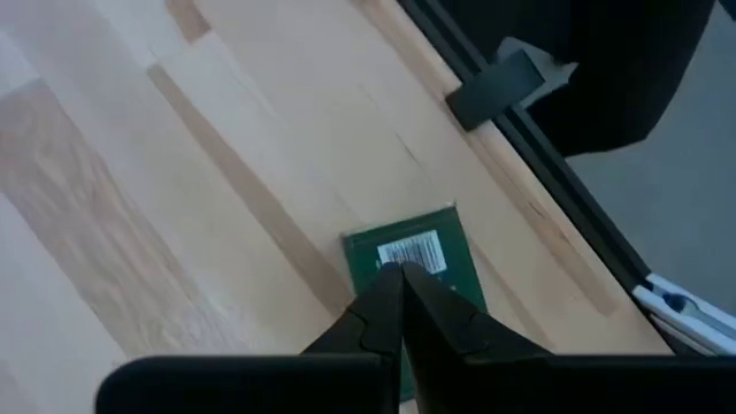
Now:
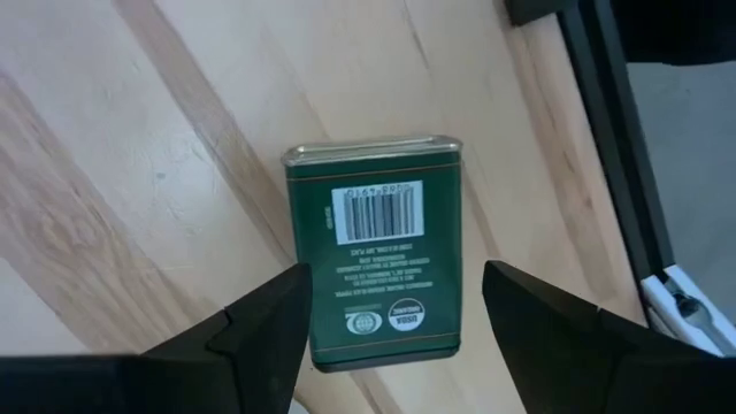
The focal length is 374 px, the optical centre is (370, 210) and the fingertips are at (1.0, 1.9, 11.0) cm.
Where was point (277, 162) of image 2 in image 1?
[330, 245]
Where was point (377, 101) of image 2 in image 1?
[391, 194]
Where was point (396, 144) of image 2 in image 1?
[411, 215]
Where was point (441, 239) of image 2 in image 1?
[459, 270]
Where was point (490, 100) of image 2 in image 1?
[467, 180]
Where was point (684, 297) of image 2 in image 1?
[670, 295]
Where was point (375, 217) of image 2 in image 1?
[411, 262]
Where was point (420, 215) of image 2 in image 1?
[441, 255]
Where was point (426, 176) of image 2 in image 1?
[437, 226]
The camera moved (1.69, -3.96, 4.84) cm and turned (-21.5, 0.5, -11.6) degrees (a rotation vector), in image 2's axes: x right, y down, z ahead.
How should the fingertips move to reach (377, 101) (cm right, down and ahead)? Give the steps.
In image 1: (391, 194)
Lens distortion: small
Without the rotation = (391, 194) rotated by (21.5, -0.5, 11.6) degrees = (408, 50)
Shift in y = 50 - 101 = -51 px
Pixels from centre = 50 - 210 = -160 px
Depth = (focal length * move down - pixels from centre * move ahead) / shift = (374 * (-3.96) - (-160) * 4.84) / (-51) = (-1481.04 - (-774.4)) / (-51) = -706.64 / (-51) = 13.9 cm
Right of the camera = (x - centre x) * depth / focal length = (377 - 370) * 13.9 / 374 = 0.3 cm
Down from the camera = (y - centre y) * depth / focal length = (101 - 210) * 13.9 / 374 = -4.1 cm
Offset = (right, down, depth) - fingertips = (0.3, -4.1, 13.9) - (1.0, 1.9, 11.0) = (-0.7, -6.0, 2.9) cm
Between the fingers? no
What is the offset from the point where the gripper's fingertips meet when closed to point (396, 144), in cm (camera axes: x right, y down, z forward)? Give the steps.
In image 1: (411, 215)
Lens distortion: small
Without the rotation = (411, 215) rotated by (21.5, -0.5, 11.6) degrees = (423, 78)
Shift in y = 78 - 144 = -66 px
Pixels from centre = 78 - 210 = -132 px
Depth = (focal length * move down - pixels from centre * move ahead) / shift = (374 * (-3.96) - (-132) * 4.84) / (-66) = (-1481.04 - (-638.88)) / (-66) = -842.16 / (-66) = 12.8 cm
Right of the camera = (x - centre x) * depth / focal length = (396 - 370) * 12.8 / 374 = 0.9 cm
Down from the camera = (y - centre y) * depth / focal length = (144 - 210) * 12.8 / 374 = -2.3 cm
Offset = (right, down, depth) - fingertips = (0.9, -2.3, 12.8) - (1.0, 1.9, 11.0) = (-0.1, -4.2, 1.8) cm
Between the fingers? no
